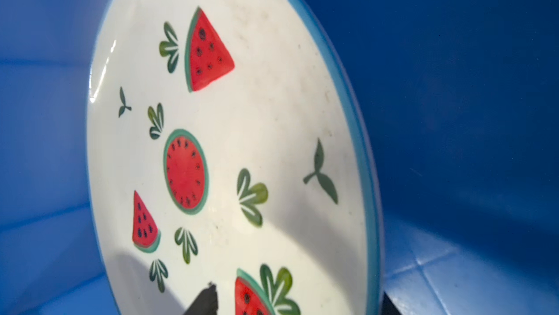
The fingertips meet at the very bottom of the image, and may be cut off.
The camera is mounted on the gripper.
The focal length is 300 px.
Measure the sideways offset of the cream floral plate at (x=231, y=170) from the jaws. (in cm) Left: 2.3 centimeters.
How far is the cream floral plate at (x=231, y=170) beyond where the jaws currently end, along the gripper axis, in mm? Approximately 44 millimeters.
